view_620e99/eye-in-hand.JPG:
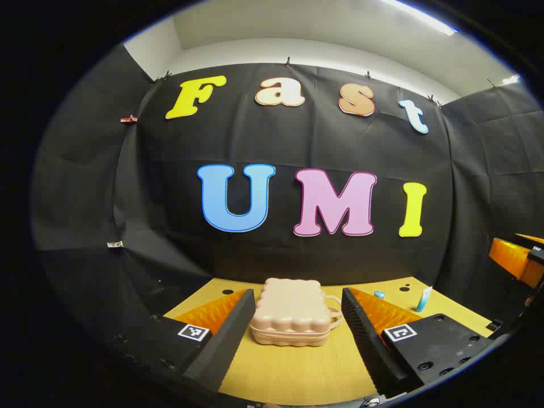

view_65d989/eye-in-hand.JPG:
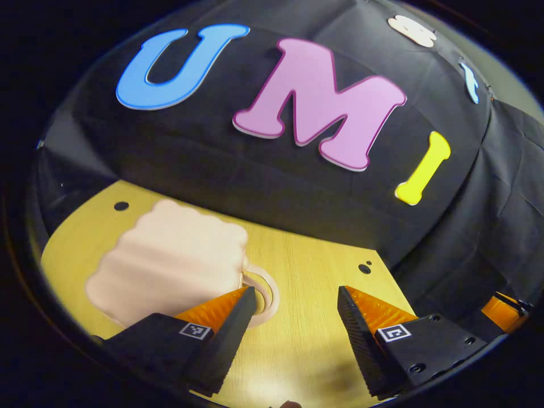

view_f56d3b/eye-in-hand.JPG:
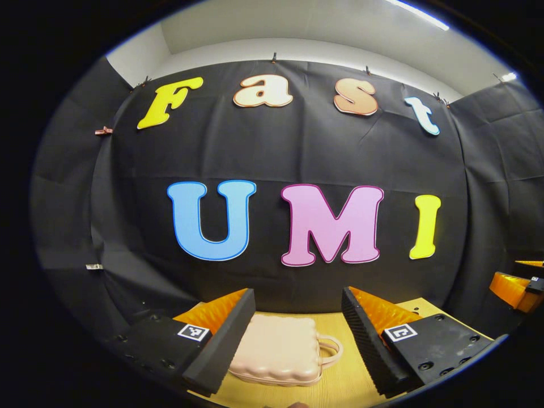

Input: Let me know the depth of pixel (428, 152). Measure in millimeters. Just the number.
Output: 541
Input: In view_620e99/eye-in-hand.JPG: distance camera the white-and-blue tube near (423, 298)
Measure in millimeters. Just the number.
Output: 390
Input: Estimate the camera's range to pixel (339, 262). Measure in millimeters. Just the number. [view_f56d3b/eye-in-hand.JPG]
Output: 573
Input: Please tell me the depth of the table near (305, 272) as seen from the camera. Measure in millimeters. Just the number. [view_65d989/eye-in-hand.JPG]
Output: 535
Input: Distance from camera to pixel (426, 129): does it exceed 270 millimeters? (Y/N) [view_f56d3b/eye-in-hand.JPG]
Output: Y
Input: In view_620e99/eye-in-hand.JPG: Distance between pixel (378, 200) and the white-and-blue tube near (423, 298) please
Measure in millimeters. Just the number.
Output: 525
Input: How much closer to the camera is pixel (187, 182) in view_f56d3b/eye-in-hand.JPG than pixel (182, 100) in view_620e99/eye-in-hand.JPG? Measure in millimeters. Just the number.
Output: 167
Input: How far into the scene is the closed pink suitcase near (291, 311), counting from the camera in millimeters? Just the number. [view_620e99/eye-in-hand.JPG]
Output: 400
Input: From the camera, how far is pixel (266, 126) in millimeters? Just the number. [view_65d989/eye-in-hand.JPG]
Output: 363
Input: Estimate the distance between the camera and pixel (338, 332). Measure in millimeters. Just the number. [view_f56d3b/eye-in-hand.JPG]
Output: 507
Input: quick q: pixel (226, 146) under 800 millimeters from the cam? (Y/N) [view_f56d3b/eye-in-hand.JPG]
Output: Y
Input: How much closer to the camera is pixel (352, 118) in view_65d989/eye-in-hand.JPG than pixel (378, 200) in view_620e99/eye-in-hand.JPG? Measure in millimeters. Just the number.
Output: 366
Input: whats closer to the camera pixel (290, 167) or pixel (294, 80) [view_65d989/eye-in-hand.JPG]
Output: pixel (294, 80)
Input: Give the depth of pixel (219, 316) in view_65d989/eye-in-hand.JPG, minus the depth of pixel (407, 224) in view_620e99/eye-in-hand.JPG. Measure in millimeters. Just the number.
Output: -619
